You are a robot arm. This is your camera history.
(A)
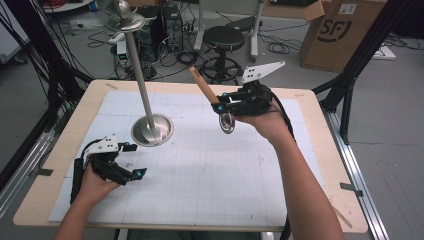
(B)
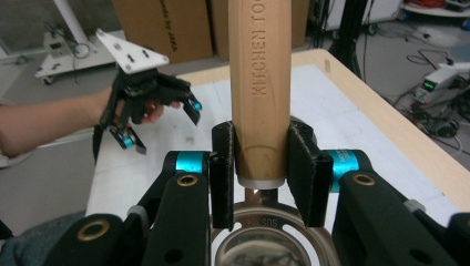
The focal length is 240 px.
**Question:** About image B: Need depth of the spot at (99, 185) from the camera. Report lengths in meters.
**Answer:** around 0.386 m

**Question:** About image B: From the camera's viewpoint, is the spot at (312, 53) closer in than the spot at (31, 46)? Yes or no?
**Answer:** yes

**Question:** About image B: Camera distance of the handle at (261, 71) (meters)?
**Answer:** around 0.094 m

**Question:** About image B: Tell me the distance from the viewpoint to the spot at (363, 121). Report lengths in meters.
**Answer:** around 0.447 m

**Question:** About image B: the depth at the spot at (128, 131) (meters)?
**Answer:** around 0.330 m

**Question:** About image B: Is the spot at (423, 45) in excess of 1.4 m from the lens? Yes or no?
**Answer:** yes

